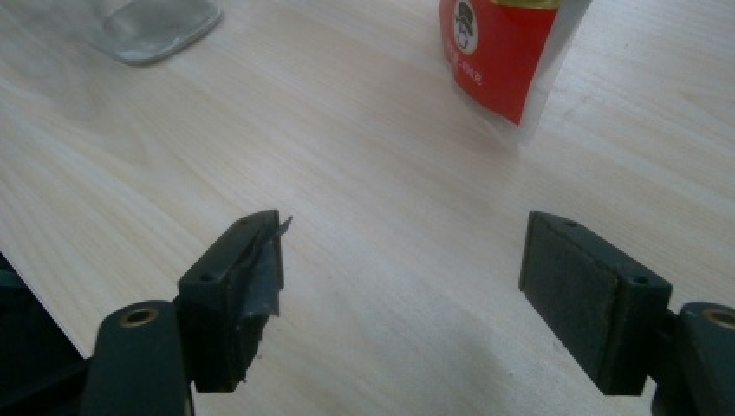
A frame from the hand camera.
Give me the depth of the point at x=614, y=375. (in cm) 6.8 centimeters, roughly.
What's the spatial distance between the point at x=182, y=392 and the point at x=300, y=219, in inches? 4.4 inches or so.
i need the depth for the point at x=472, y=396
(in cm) 12.0 centimeters.
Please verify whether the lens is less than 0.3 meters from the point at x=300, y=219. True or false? true
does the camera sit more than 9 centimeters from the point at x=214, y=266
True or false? false
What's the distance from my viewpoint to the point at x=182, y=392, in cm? The camera is 4.7 centimeters from the point at x=182, y=392.
